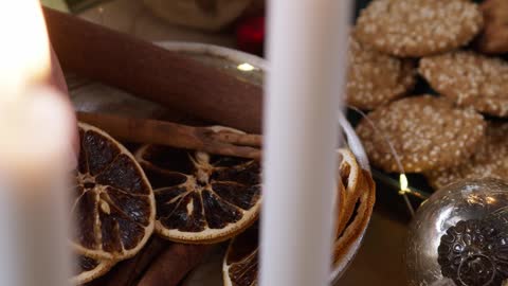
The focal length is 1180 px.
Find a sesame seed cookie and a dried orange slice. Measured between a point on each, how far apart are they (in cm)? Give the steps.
Sesame seed cookie: pixel (420, 133), depth: about 56.2 cm
Dried orange slice: pixel (110, 199), depth: about 46.1 cm
Difference across the image: about 13.8 cm
Depth difference = 56.2 - 46.1 = 10.1 cm
Straight-line distance = sqrt(difference across the image^2 + depth difference^2) = sqrt(13.8^2 + 10.1^2) = 17.1 cm
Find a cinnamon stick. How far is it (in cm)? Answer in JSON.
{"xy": [155, 72], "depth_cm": 52.4}
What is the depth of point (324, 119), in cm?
28.6
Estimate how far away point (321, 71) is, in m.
0.283
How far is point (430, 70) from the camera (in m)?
0.580
